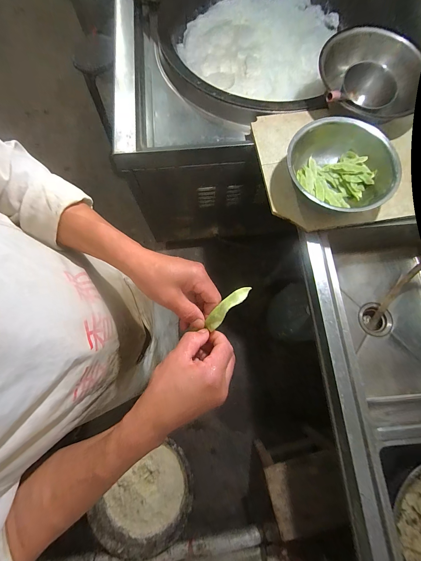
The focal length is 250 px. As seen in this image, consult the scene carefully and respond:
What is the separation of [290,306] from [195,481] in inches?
36.67

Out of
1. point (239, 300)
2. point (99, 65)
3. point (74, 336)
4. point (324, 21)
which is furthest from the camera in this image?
point (99, 65)

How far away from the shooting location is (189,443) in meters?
1.254

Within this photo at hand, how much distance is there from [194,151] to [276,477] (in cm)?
111.3

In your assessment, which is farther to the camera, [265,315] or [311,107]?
[265,315]

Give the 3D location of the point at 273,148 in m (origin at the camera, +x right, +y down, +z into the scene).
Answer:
(0.189, -0.392, 0.737)

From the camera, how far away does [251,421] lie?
125.5 cm

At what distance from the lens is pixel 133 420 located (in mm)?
269

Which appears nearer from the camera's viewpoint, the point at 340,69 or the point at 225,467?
the point at 340,69

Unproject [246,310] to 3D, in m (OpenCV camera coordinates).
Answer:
(0.191, 0.162, 1.323)

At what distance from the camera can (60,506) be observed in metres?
0.270

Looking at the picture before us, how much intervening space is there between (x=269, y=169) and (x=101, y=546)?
5.115 ft

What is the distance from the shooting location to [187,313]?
0.317 meters

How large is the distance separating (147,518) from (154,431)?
1137mm

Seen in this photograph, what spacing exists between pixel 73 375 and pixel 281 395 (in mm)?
1196

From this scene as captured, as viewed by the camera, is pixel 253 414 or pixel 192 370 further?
pixel 253 414

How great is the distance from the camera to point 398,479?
614 mm

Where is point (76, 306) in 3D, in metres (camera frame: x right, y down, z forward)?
(-0.148, 0.029, 0.274)

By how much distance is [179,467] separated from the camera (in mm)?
1073

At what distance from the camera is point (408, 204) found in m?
0.700

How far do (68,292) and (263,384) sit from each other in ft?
3.976

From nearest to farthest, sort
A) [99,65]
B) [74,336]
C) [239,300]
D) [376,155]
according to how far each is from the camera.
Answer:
[74,336], [239,300], [376,155], [99,65]

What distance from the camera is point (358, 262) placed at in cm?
85.4
